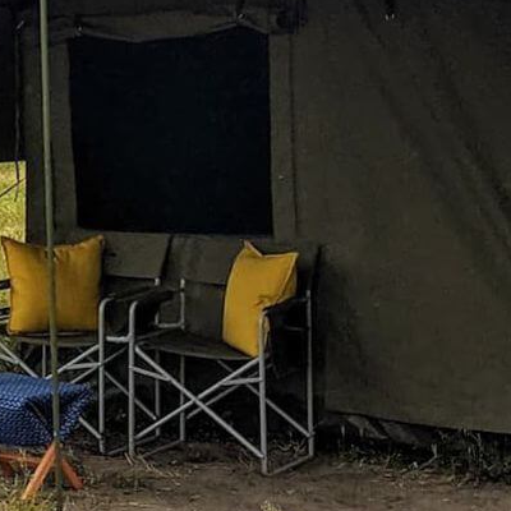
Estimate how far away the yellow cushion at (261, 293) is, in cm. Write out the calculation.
Edges: (272, 253), (249, 357)
True span ≈ 33.4 cm
Span in pixels = √((272 − 249)² + (357 − 253)²) = 107 px
Focal length ≈ 1420 px
Depth = focal length × true span / span in pixels = 1420 × 33.4 / 107 = 443.3 cm
